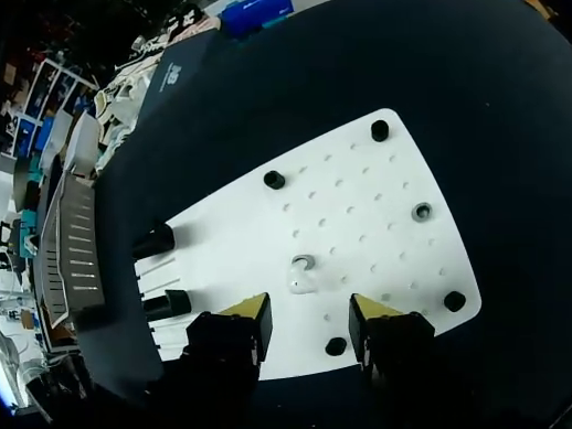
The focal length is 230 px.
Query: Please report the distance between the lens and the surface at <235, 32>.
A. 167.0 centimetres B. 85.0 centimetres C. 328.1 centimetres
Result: B.
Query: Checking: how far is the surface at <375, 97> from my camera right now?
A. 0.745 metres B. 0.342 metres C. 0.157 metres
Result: C.
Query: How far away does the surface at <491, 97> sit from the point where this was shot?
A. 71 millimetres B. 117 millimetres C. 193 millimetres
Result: B.
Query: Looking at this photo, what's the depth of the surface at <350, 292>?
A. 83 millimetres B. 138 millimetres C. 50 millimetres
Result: B.
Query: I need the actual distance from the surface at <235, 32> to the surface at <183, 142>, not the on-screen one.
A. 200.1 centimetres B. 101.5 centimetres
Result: B.
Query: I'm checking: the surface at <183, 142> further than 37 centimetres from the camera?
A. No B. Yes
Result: A.
